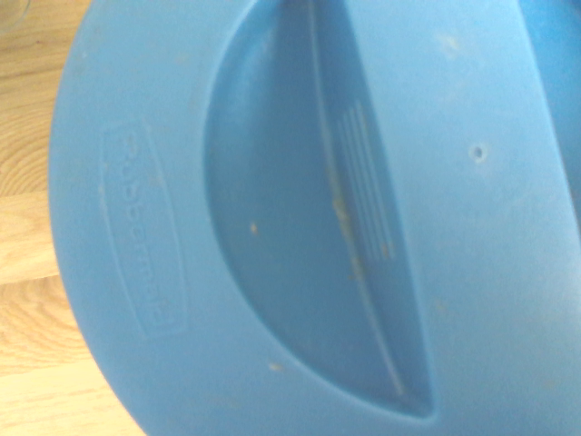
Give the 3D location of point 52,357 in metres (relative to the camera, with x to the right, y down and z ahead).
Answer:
(-0.136, 0.079, 0.318)

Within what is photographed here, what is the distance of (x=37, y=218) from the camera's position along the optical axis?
1.084ft

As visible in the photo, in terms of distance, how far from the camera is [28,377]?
12.40 inches

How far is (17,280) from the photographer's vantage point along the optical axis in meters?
0.32

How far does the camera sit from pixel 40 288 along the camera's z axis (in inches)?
12.75

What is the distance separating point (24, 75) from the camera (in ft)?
1.13

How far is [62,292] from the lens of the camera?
325 mm

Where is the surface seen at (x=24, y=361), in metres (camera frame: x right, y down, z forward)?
(-0.151, 0.081, 0.316)

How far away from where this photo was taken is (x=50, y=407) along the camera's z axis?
1.028ft

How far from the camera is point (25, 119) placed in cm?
34.0

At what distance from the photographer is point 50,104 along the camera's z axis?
343 millimetres
